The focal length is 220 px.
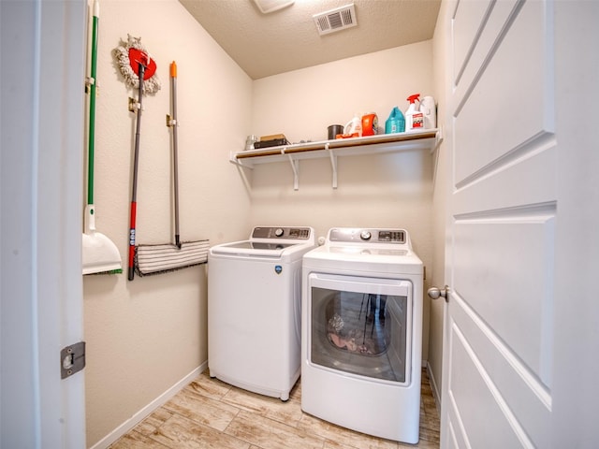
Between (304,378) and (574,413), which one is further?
(304,378)

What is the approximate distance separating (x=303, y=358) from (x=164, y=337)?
934 mm

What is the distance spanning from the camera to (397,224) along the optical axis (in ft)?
6.40

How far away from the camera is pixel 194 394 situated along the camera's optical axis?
157cm

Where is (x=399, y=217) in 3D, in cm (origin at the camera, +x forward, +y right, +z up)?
(195, 87, 6)

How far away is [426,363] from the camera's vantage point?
185 centimetres

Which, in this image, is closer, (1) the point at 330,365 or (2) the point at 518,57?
(2) the point at 518,57

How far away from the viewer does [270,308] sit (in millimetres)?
1494

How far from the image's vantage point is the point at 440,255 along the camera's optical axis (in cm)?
150

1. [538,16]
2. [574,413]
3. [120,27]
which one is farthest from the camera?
[120,27]

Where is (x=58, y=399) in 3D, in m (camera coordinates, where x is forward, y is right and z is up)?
(0.39, -0.42, -0.31)

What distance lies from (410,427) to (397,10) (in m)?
2.66

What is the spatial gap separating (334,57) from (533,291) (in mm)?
2406

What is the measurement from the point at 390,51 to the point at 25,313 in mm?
2644

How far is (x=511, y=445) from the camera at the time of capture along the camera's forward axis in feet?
1.46

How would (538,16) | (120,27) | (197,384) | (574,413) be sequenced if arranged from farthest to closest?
(197,384)
(120,27)
(538,16)
(574,413)

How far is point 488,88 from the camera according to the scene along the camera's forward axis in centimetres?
57

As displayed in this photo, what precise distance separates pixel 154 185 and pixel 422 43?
240cm

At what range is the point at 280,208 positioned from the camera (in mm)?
2322

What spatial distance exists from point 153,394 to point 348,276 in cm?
144

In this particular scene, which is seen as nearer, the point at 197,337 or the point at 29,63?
the point at 29,63

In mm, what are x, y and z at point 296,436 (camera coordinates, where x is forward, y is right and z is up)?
(1261, -19, -1198)

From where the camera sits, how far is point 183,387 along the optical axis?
161 cm
